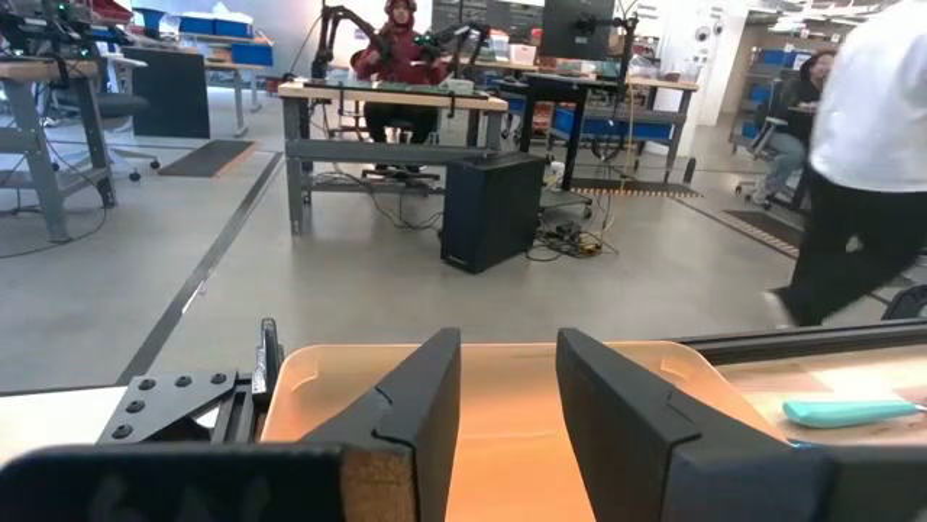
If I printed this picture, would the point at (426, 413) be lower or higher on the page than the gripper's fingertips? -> lower
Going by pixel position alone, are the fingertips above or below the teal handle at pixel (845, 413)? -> above
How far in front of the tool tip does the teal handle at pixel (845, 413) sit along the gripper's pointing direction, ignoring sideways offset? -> 19.0 cm
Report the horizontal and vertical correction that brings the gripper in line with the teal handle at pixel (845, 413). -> 26.8 cm to the right, 16.5 cm down
